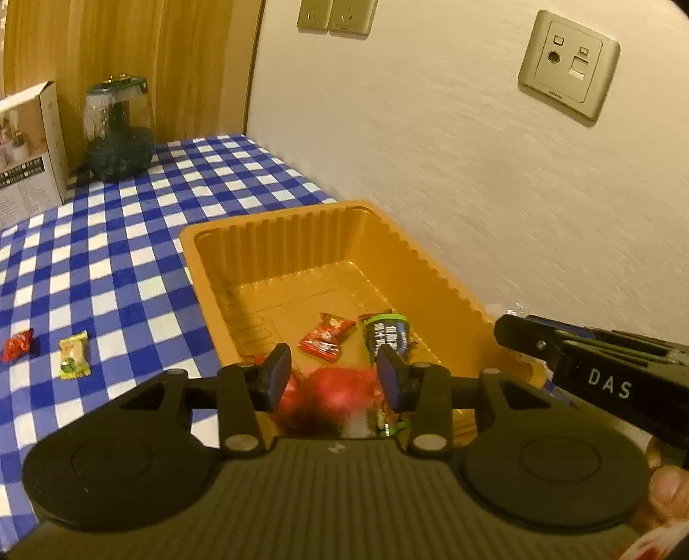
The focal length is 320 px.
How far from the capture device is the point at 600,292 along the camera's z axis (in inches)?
9.05

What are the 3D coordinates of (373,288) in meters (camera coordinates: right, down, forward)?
(0.042, 0.018, 0.353)

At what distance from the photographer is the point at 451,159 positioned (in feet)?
1.062

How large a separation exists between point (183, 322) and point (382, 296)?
206 mm

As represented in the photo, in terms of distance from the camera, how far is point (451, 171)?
329 millimetres

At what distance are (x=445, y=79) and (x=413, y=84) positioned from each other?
45 mm

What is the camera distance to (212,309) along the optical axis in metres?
0.208

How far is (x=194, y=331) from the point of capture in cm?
26.6

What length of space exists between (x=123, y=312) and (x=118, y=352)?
4.6 centimetres

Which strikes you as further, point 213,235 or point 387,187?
point 387,187

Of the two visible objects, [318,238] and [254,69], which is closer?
[318,238]

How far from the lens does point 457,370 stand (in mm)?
277

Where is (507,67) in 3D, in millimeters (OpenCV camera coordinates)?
(167, -200, 232)

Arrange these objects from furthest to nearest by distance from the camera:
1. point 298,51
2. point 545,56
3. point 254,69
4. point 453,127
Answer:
point 254,69 > point 298,51 > point 453,127 > point 545,56

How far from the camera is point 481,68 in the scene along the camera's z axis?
25.5cm

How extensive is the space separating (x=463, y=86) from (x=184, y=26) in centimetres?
49.9

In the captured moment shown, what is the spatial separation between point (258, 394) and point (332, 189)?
0.434 metres

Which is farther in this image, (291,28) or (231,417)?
(291,28)

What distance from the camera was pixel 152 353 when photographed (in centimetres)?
23.7

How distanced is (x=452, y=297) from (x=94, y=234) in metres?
0.429

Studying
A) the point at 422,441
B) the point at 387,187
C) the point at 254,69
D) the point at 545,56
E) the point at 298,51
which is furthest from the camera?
the point at 254,69

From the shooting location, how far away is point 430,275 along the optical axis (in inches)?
11.70

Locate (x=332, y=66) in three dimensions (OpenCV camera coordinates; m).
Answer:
(-0.005, -0.306, 0.408)
